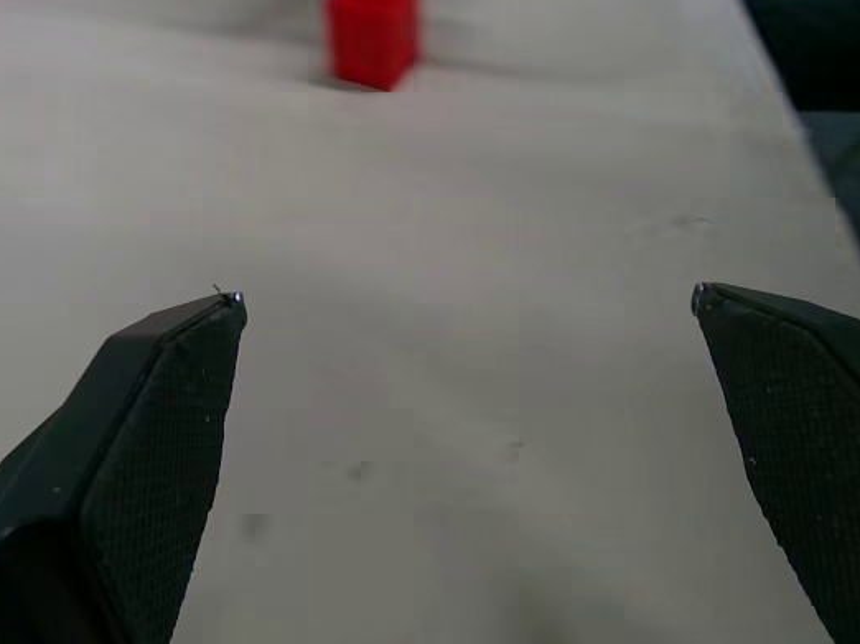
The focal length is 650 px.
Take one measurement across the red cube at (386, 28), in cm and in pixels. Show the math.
Physical size ≈ 4.3 cm
Edge pixels: (325, 28), (420, 28)
Size in pixels = 420 − 325 = 95 px
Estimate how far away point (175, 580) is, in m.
0.073
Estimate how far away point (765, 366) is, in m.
0.084
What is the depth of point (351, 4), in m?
0.262
